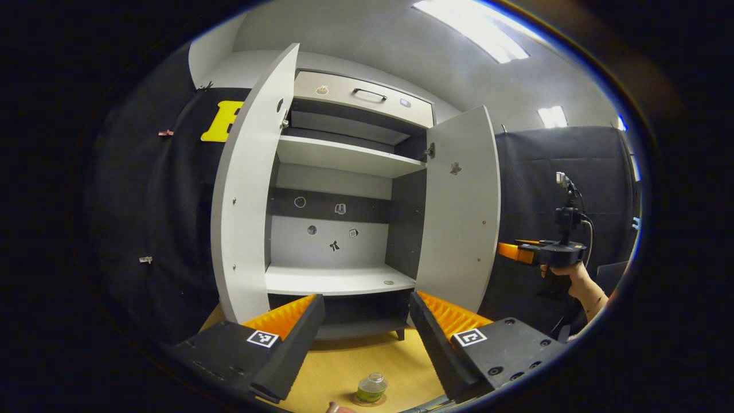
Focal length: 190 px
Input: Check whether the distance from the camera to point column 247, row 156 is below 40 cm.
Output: yes
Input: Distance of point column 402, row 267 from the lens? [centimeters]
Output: Close to 66.8 cm.
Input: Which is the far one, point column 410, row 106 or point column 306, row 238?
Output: Probably point column 306, row 238.
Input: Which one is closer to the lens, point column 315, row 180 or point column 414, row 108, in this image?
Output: Point column 414, row 108.
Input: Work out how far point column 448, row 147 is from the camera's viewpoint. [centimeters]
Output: 47.8 cm.
